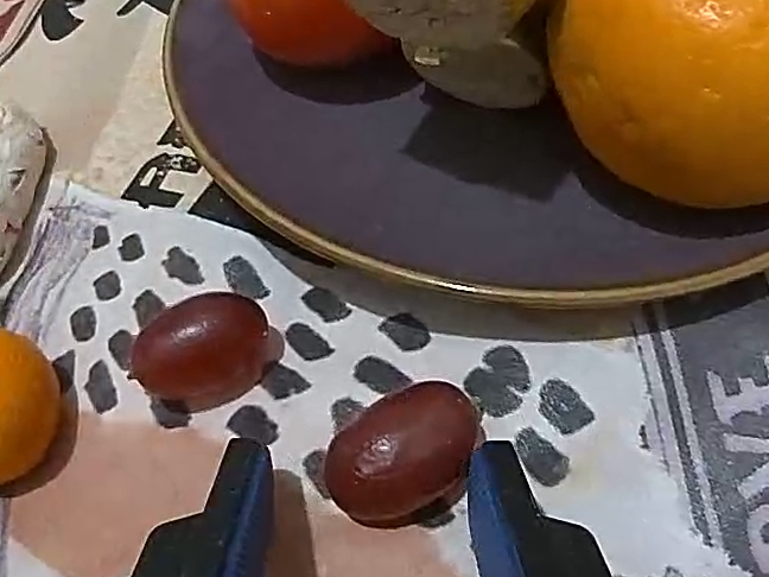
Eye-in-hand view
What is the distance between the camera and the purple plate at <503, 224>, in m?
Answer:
0.148
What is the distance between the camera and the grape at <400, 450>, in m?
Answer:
0.118
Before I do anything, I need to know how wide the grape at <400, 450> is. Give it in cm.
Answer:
1.9
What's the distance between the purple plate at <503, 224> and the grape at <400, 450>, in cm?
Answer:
5.4
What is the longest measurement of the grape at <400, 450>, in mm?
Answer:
28
